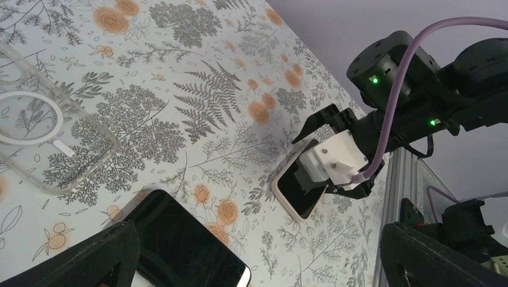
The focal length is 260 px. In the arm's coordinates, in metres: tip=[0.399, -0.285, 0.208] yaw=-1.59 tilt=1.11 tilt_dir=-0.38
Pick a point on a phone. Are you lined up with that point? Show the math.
Phone: at (186, 258)
Going straight down, the gripper lands at: (136, 274)
Offset right in the image: about 0.043 m
Offset up in the image: about 0.017 m
Image right, in the arm's axes = (cos(yaw), sin(yaw)) = (cos(-1.59), sin(-1.59)) = (-0.019, -1.000)
Image up, in the arm's axes = (-sin(yaw), cos(yaw)) = (1.000, -0.019)
Move = offset right * image right + offset up * image up = 0.043 * (-0.019, -1.000) + 0.017 * (1.000, -0.019) = (0.016, -0.043) m
Goal = tip + move = (0.399, -0.285) + (0.016, -0.043) = (0.415, -0.328) m
Length of the move = sqrt(0.016^2 + (-0.043)^2) = 0.046 m
Lined up (within 0.02 m)? 0.046 >= 0.02, so no
